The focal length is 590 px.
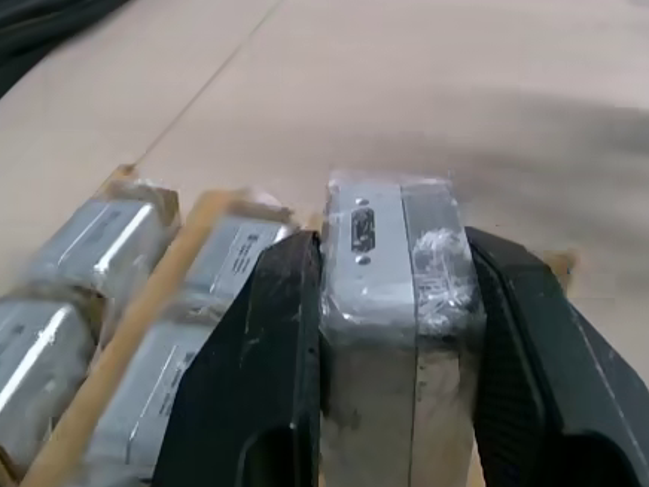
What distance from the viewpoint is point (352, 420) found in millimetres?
82

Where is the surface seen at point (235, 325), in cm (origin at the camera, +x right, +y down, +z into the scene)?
(-1.1, 1.0, 7.1)

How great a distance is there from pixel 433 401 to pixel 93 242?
13.1cm

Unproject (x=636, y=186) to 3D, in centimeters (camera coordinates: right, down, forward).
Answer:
(16.0, -2.9, 29.5)

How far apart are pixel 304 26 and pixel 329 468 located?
42.0 cm

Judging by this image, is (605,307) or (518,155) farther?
(518,155)

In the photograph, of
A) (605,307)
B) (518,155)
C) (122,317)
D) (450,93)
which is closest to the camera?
(122,317)

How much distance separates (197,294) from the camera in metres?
0.160

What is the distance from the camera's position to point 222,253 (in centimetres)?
17.3

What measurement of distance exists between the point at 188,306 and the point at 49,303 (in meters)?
0.038

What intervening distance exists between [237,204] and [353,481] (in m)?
0.121

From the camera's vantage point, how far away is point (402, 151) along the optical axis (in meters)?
0.313

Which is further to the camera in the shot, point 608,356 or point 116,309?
point 116,309

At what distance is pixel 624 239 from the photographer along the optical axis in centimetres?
26.1

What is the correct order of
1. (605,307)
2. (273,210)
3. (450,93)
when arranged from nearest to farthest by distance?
(273,210) → (605,307) → (450,93)

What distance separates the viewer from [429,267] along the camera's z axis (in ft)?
0.263

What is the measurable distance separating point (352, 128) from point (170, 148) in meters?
0.101

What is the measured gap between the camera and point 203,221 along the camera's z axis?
0.202 meters

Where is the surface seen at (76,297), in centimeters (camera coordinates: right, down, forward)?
(-6.9, 1.5, 16.3)

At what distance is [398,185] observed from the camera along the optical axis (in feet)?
0.318

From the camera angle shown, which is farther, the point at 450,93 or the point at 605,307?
the point at 450,93

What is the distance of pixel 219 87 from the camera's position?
1.211 feet

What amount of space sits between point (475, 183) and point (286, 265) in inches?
8.89
